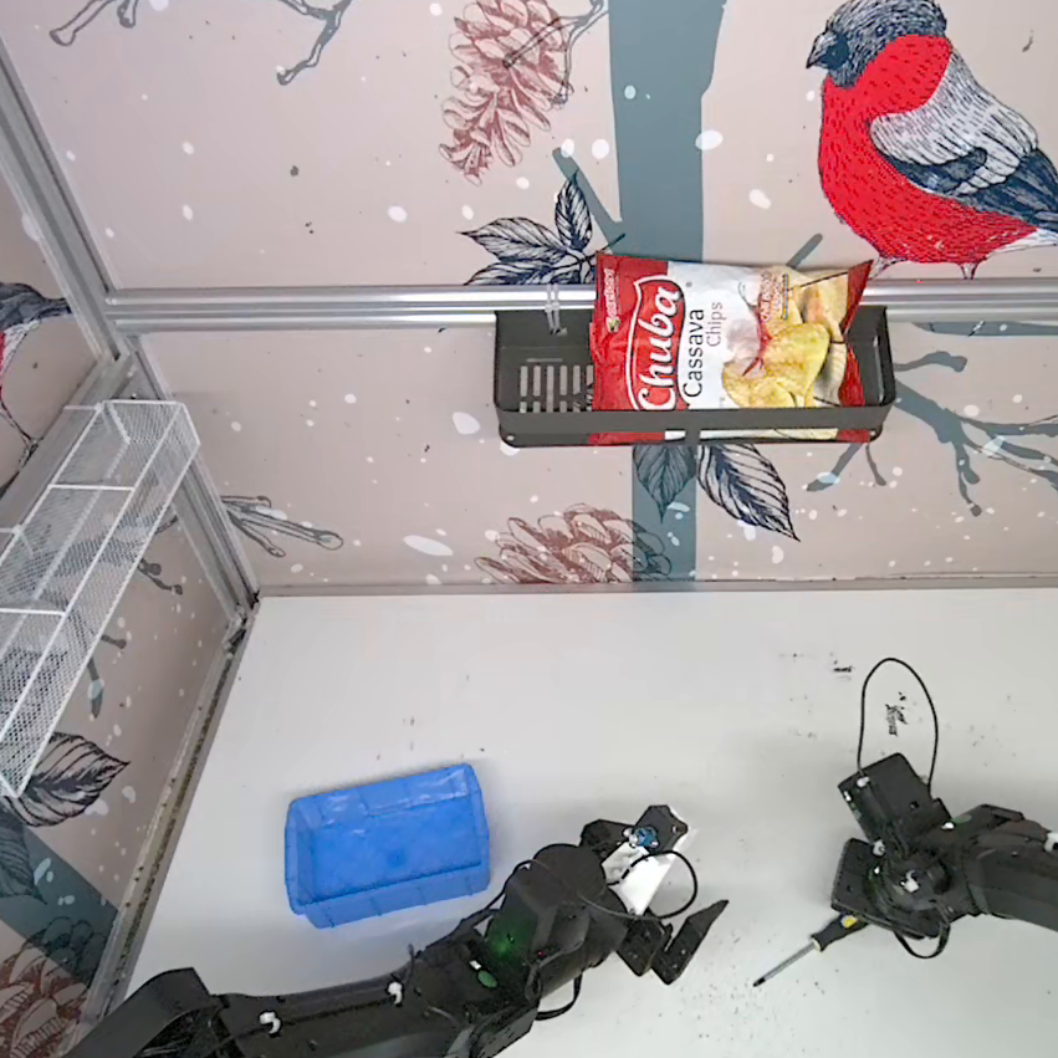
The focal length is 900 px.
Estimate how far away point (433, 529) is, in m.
1.208
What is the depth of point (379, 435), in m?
1.106
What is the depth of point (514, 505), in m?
1.180
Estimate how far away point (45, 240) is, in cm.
86.9
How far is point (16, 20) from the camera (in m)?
0.768
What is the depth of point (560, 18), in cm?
78.9
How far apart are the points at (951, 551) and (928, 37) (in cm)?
62.4
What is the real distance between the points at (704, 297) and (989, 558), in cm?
60.3
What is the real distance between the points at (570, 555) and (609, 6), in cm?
63.2
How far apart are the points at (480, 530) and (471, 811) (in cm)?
42.2
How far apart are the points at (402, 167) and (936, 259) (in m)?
0.549
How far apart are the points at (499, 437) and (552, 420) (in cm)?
5.8
